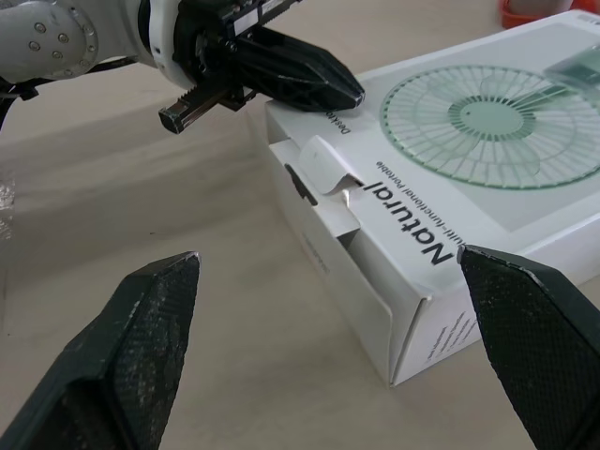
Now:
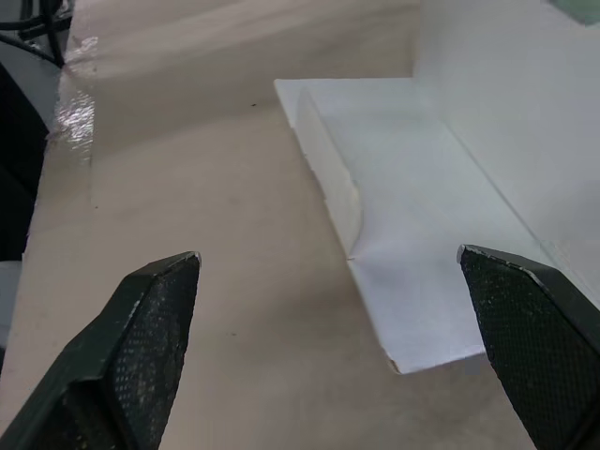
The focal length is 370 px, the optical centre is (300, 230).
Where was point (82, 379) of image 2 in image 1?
on the gripper
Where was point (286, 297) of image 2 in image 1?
hidden
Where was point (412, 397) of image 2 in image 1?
out of view
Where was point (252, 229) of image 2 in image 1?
hidden
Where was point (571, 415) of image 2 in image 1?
on the gripper
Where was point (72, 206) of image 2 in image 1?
out of view
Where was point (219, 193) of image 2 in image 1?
hidden
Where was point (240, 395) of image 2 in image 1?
out of view
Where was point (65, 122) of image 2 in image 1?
out of view
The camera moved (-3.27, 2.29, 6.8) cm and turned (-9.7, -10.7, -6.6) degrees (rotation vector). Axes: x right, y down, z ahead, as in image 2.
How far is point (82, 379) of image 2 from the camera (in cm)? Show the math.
In image 1: it moves with the camera, so can't triangulate
Depth by eye ≈ 5.5 cm
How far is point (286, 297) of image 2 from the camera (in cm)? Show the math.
In image 1: hidden, so can't triangulate
Depth by eye ≈ 14.4 cm
